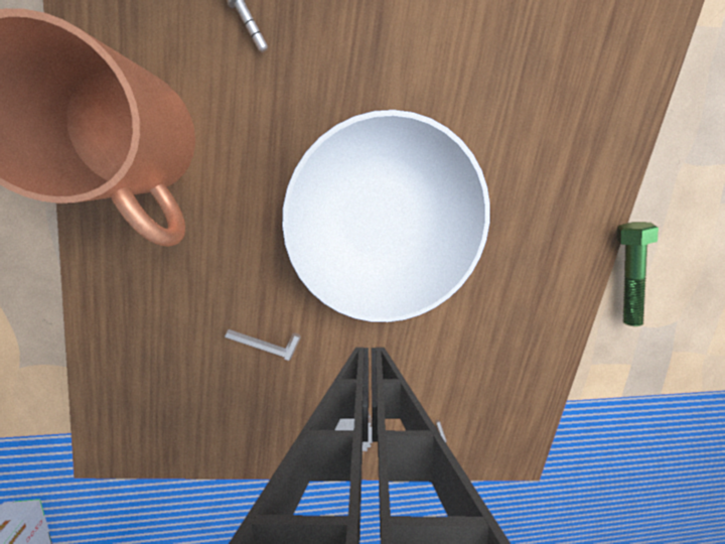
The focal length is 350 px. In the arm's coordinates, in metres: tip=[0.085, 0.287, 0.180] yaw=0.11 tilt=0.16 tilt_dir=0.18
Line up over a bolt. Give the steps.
Bolt: pixel (635, 267)
Where the gripper would land: (343, 277)
Error right in the image ~ 0.251 m
Error up in the image ~ -0.004 m
Image right, in the arm's axes = (cos(yaw), sin(yaw)) = (cos(0.11), sin(0.11)) = (0.994, 0.110)
Image up, in the arm's axes = (-sin(yaw), cos(yaw)) = (-0.110, 0.994)
Move = error right * image right + error up * image up = 0.251 * (0.994, 0.110) + (-0.004) * (-0.110, 0.994) = (0.250, 0.024) m
New position = tip + move = (0.085, 0.287) + (0.250, 0.024) = (0.335, 0.311) m
Length of the move = sqrt(0.250**2 + 0.024**2) = 0.251 m
Lined up already (within 0.02 m)? 0.251 >= 0.02, so no
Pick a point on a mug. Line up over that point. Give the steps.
Mug: pixel (88, 123)
Where the gripper would land: (343, 277)
Error right in the image ~ -0.163 m
Error up in the image ~ 0.110 m
Image right, in the arm's axes = (cos(yaw), sin(yaw)) = (cos(0.11), sin(0.11)) = (0.994, 0.110)
Image up, in the arm's axes = (-sin(yaw), cos(yaw)) = (-0.110, 0.994)
Move = error right * image right + error up * image up = -0.163 * (0.994, 0.110) + 0.110 * (-0.110, 0.994) = (-0.174, 0.091) m
New position = tip + move = (0.085, 0.287) + (-0.174, 0.091) = (-0.089, 0.378) m
Length of the move = sqrt((-0.174)**2 + 0.091**2) = 0.196 m
Lined up already (within 0.02 m)? 0.196 >= 0.02, so no
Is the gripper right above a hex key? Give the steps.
Hex key: pixel (267, 346)
Where the gripper would land: (343, 277)
Error right in the image ~ -0.063 m
Error up in the image ~ -0.058 m
Image right, in the arm's axes = (cos(yaw), sin(yaw)) = (cos(0.11), sin(0.11)) = (0.994, 0.110)
Image up, in the arm's axes = (-sin(yaw), cos(yaw)) = (-0.110, 0.994)
Move = error right * image right + error up * image up = -0.063 * (0.994, 0.110) + (-0.058) * (-0.110, 0.994) = (-0.056, -0.065) m
New position = tip + move = (0.085, 0.287) + (-0.056, -0.065) = (0.029, 0.222) m
Length of the move = sqrt((-0.056)**2 + (-0.065)**2) = 0.086 m
Lined up (within 0.02 m)? 0.086 >= 0.02, so no
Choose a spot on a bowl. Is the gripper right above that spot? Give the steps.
Bowl: pixel (386, 216)
Where the gripper would land: (343, 277)
Error right in the image ~ 0.036 m
Error up in the image ~ 0.044 m
Image right, in the arm's axes = (cos(yaw), sin(yaw)) = (cos(0.11), sin(0.11)) = (0.994, 0.110)
Image up, in the arm's axes = (-sin(yaw), cos(yaw)) = (-0.110, 0.994)
Move = error right * image right + error up * image up = 0.036 * (0.994, 0.110) + 0.044 * (-0.110, 0.994) = (0.031, 0.048) m
New position = tip + move = (0.085, 0.287) + (0.031, 0.048) = (0.116, 0.335) m
Length of the move = sqrt(0.031**2 + 0.048**2) = 0.057 m
Lined up (within 0.02 m)? 0.057 >= 0.02, so no
